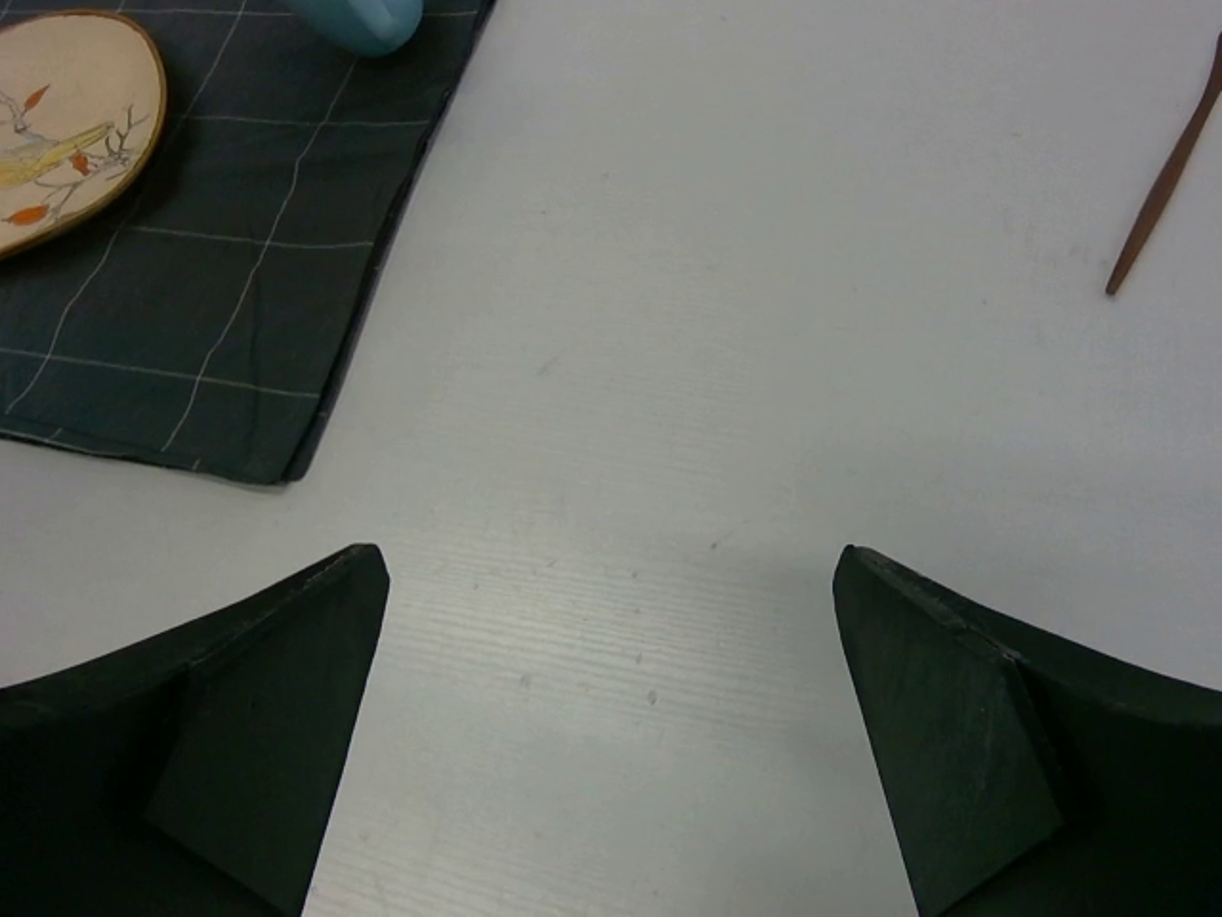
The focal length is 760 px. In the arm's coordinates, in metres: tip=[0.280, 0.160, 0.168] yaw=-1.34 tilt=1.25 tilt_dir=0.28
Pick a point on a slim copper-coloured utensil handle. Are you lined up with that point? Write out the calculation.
Slim copper-coloured utensil handle: at (1156, 201)
Spot straight below the gripper: (667, 667)
Gap right in the picture ≈ 0.236 m
Gap up in the picture ≈ 0.209 m
Picture right, in the arm's axes = (cos(yaw), sin(yaw)) = (cos(-1.34), sin(-1.34)) = (0.229, -0.973)
Picture up, in the arm's axes = (-sin(yaw), cos(yaw)) = (0.973, 0.229)
Move = gap right × picture right + gap up × picture up = 0.236 × (0.229, -0.973) + 0.209 × (0.973, 0.229) = (0.257, -0.182) m
New position = tip + move = (0.280, 0.160) + (0.257, -0.182) = (0.537, -0.022) m
Distance to move = √(0.257² + (-0.182)²) = 0.315 m
Lined up (within 0.02 m)? 0.315 ≥ 0.02, so no
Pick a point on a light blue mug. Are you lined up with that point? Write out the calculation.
Light blue mug: at (379, 29)
Spot straight below the gripper: (667, 667)
Gap right in the picture ≈ -0.150 m
Gap up in the picture ≈ 0.345 m
Picture right, in the arm's axes = (cos(yaw), sin(yaw)) = (cos(-1.34), sin(-1.34)) = (0.229, -0.973)
Picture up, in the arm's axes = (-sin(yaw), cos(yaw)) = (0.973, 0.229)
Move = gap right × picture right + gap up × picture up = -0.150 × (0.229, -0.973) + 0.345 × (0.973, 0.229) = (0.301, 0.225) m
New position = tip + move = (0.280, 0.160) + (0.301, 0.225) = (0.581, 0.385) m
Distance to move = √(0.301² + 0.225²) = 0.376 m
Lined up (within 0.02 m)? 0.376 ≥ 0.02, so no
